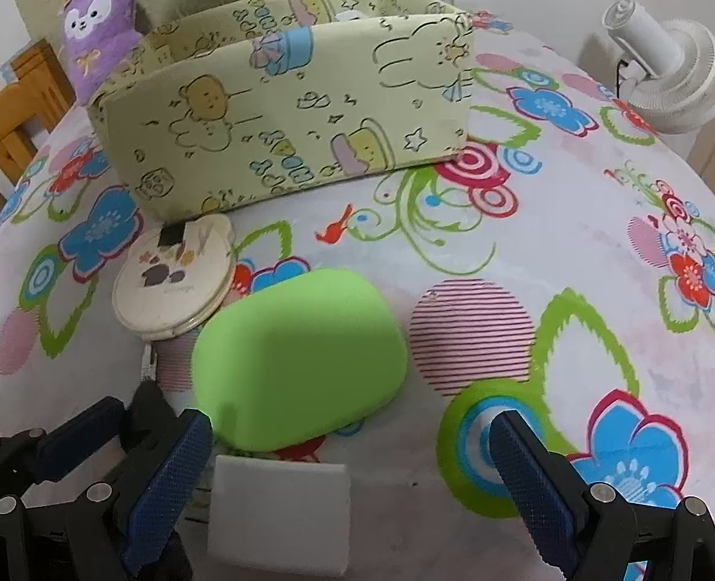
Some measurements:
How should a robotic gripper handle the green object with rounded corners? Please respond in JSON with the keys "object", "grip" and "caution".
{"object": "green object with rounded corners", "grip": "close the jaws gently on opposite sides, across its narrower dimension", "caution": "avoid knocking the white block and the round items beside it"}
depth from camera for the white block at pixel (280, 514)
Looks like 10.0 cm.
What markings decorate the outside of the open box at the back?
Cartoon characters, clouds and stars
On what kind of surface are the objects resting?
A table with a patterned cover
